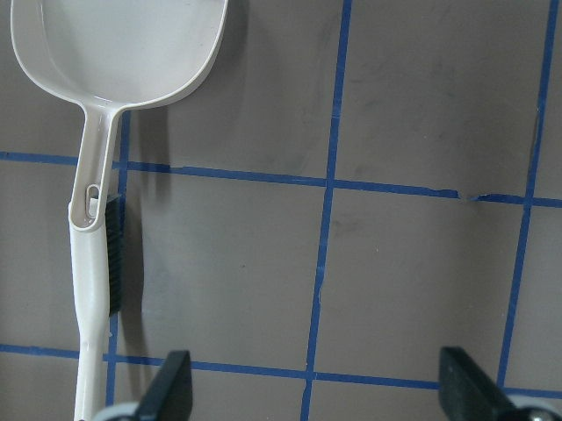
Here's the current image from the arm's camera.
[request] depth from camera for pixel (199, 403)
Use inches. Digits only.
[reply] 19.9
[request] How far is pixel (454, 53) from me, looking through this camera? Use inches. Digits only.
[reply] 18.3
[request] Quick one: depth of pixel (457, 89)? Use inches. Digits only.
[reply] 18.5
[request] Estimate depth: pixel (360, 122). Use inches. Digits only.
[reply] 18.6
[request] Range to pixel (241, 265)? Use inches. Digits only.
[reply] 19.3
